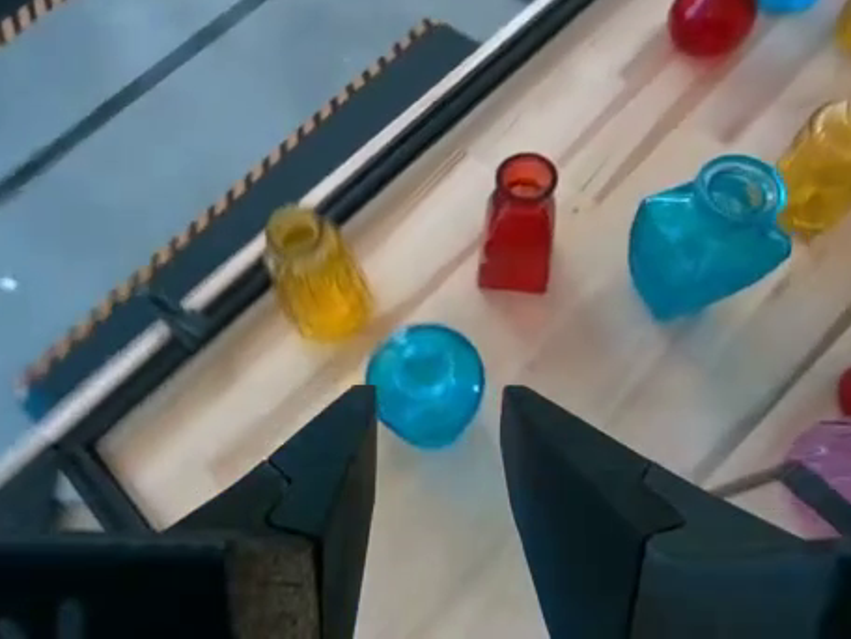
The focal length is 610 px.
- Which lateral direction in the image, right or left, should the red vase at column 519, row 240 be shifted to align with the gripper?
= left
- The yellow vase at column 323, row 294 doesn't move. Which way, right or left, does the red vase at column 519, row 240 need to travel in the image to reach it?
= left
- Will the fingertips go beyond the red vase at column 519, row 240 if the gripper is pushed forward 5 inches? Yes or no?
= no
